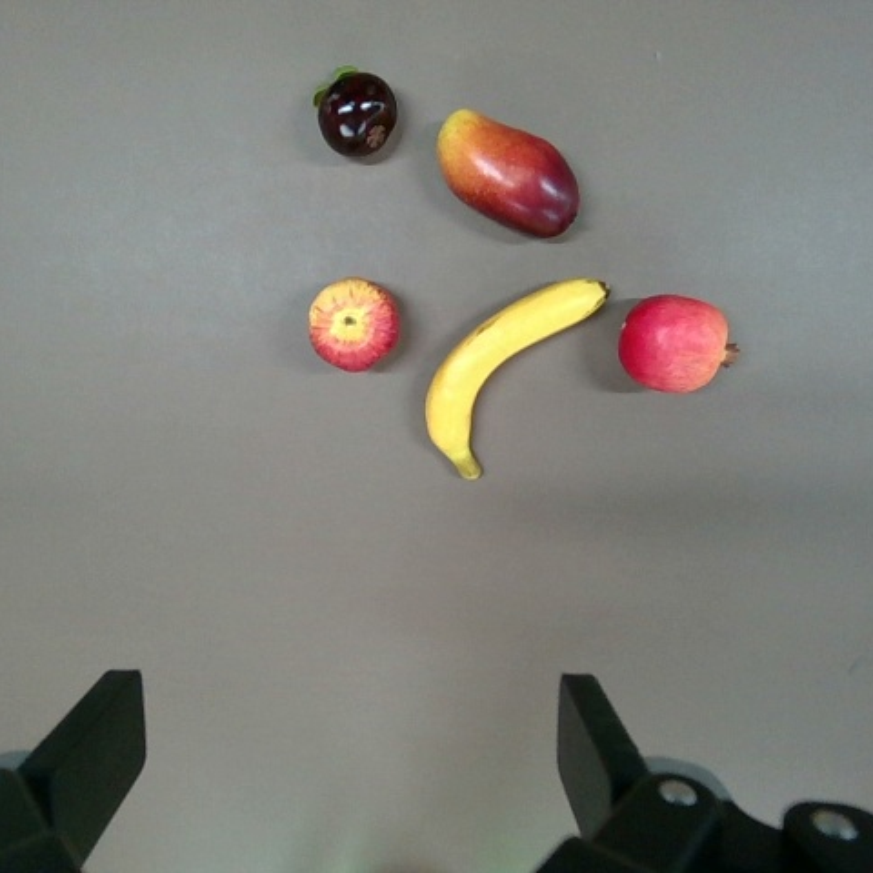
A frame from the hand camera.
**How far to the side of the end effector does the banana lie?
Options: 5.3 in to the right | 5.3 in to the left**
5.3 in to the right

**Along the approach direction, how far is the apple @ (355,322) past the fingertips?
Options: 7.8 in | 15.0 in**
15.0 in

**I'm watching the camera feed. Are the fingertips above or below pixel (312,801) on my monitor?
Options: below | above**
above

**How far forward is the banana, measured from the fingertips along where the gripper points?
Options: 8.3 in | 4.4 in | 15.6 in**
15.6 in

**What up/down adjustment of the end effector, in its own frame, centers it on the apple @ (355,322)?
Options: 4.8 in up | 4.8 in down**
4.8 in up

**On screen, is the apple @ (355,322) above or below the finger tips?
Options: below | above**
above

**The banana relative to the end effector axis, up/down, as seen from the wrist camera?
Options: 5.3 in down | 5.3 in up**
5.3 in up

